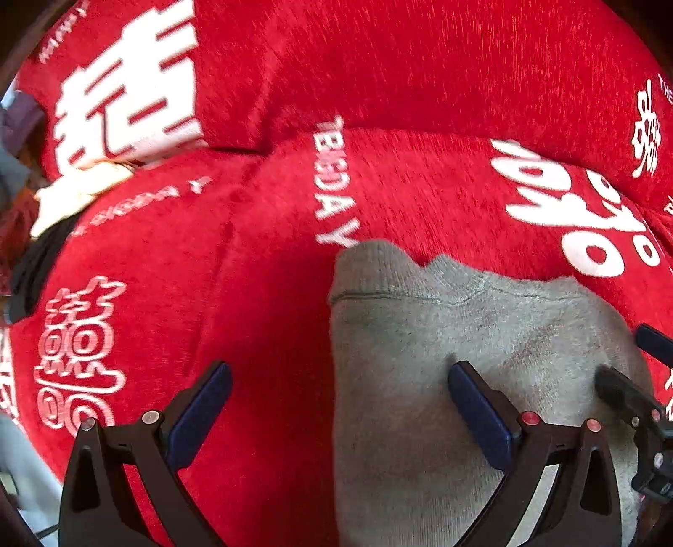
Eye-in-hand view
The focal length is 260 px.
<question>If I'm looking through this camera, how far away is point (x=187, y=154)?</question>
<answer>29.5 centimetres</answer>
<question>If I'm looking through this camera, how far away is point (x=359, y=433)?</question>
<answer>8.8 centimetres</answer>
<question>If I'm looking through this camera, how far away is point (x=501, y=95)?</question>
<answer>19.2 centimetres</answer>
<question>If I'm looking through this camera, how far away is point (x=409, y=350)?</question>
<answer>10.3 centimetres</answer>
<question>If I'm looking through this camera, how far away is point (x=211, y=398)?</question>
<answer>8.8 centimetres</answer>
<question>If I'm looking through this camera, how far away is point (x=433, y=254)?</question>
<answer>17.8 centimetres</answer>
